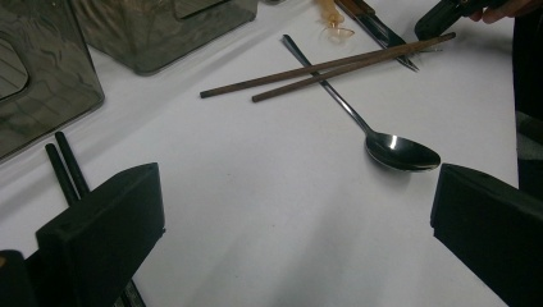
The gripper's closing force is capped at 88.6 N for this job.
### What distance is there between the spot at pixel [482, 232] and the metal spoon at [401, 152]? I need it in centimeters.
11.7 centimeters.

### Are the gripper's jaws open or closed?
Open

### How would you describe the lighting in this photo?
Rather dim, with soft shadows

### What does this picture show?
Two dark gripper jaws frame a white table with a spoon, chopsticks, other utensils and clear smoky containers on it.

### Looking at this photo, what's the depth of the metal spoon at [401, 152]? I need it in centimeters.
17.9 centimeters.

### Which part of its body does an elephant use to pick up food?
An elephant picks up food with its trunk.

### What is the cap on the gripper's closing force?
88.6 N

